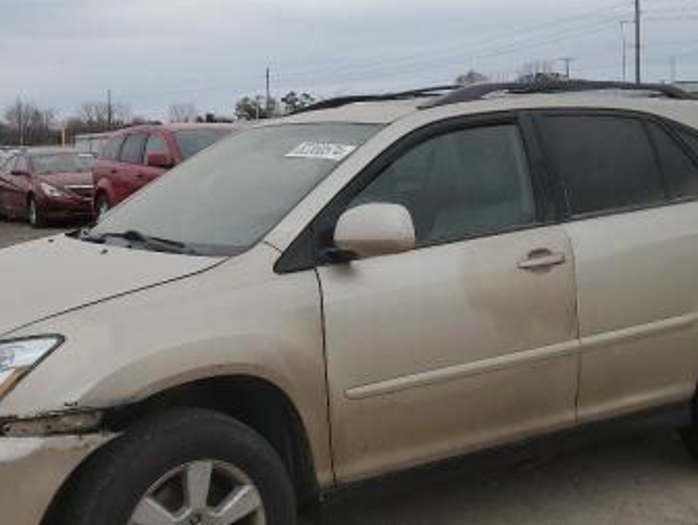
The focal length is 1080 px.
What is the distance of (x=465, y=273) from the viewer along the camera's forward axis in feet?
12.4

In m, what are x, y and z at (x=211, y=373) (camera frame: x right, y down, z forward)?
(-0.41, 0.33, 3.20)

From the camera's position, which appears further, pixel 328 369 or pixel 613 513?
pixel 613 513

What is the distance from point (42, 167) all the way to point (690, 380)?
1577 cm

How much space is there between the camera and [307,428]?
3410 millimetres

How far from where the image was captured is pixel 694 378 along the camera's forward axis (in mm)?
4493

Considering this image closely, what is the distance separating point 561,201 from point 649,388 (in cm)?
82

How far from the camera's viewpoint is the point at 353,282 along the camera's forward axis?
3.52m

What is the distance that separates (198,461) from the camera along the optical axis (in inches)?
124

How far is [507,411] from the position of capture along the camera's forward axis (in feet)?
12.7

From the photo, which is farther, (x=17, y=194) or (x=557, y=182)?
(x=17, y=194)

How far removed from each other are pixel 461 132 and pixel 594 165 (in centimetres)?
62

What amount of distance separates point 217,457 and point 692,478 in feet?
7.94

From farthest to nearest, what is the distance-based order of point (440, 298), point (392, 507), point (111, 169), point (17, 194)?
1. point (17, 194)
2. point (111, 169)
3. point (392, 507)
4. point (440, 298)

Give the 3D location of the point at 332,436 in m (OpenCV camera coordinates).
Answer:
(-0.06, 0.55, 3.47)

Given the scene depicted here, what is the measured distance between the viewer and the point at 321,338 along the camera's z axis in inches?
135

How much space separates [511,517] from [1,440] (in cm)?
213

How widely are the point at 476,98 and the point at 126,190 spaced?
11.6 metres

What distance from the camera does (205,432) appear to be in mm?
3135

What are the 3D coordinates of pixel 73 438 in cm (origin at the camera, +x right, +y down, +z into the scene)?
(-76, 49, 299)

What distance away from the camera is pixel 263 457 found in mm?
3244

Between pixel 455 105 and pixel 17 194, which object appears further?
pixel 17 194

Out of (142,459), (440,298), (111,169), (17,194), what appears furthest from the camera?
(17,194)
